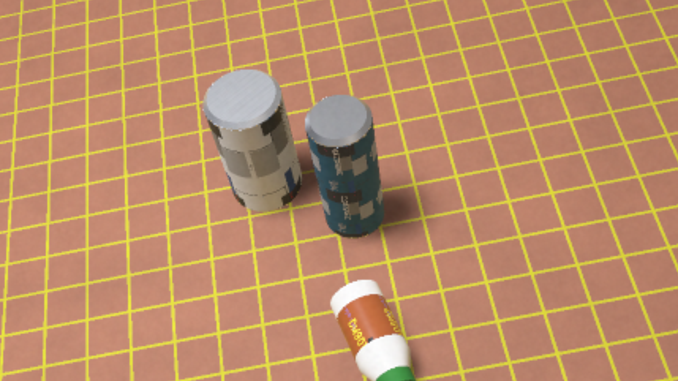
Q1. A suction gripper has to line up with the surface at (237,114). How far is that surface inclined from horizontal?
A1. 2 deg.

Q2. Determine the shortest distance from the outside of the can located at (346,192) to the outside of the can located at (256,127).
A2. 3.2 cm.

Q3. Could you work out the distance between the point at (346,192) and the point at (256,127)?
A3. 9.0 cm.

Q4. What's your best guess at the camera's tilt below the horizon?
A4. 52 deg.

